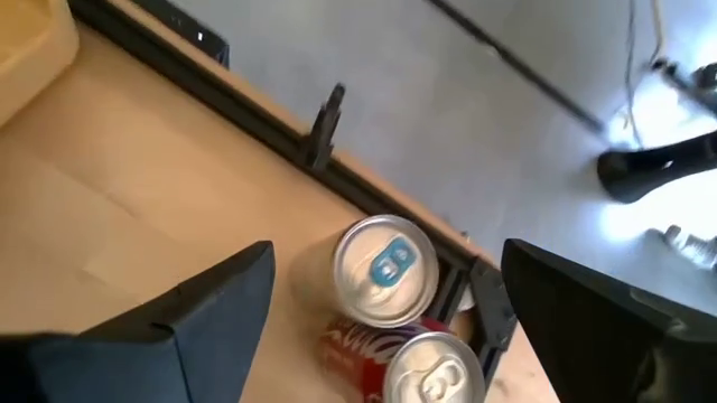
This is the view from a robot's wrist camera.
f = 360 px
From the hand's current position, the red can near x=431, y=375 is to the right.
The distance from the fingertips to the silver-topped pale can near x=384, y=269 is 7.3 cm.
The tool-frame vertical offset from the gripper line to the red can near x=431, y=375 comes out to 8.8 cm down.
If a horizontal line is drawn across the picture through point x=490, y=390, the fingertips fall above it.
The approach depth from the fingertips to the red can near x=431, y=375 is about 4.1 cm.
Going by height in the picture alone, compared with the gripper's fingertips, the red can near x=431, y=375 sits lower.
